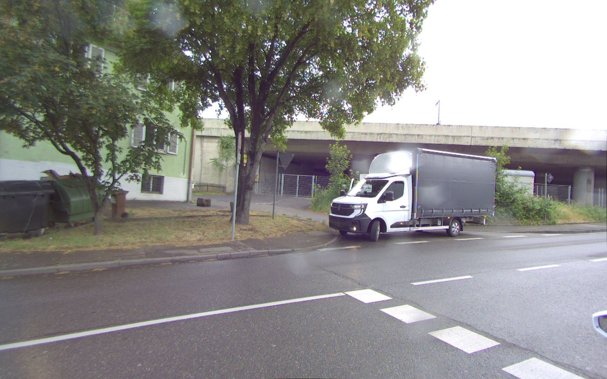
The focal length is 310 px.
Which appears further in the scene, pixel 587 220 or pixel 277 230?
pixel 587 220

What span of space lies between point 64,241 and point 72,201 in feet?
4.95

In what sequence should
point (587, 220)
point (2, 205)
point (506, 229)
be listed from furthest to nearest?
point (587, 220)
point (506, 229)
point (2, 205)

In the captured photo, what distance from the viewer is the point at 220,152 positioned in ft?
106

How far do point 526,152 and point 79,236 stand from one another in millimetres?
35575

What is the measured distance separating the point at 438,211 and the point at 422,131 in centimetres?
1909

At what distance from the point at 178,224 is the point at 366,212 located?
248 inches

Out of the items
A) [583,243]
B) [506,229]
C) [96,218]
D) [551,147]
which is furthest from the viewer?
[551,147]

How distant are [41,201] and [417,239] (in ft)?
36.7

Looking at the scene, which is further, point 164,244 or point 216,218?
point 216,218

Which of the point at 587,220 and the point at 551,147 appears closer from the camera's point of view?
the point at 587,220

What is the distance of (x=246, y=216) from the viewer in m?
12.4

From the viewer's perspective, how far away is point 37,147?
12.9 metres

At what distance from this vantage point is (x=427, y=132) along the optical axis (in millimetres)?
29136

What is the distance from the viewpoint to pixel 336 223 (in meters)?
10.9

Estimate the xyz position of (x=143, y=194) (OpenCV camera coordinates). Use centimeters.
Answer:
(-849, 15, 1630)

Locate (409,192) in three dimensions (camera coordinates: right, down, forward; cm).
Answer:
(381, 3, 1137)

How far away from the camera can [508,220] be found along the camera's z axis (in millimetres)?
17597

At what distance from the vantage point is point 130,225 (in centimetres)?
974

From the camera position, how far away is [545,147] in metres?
29.0

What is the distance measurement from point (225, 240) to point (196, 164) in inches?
1002

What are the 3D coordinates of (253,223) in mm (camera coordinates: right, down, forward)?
(-1870, 1099, 11097)

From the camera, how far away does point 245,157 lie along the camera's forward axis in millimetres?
10855
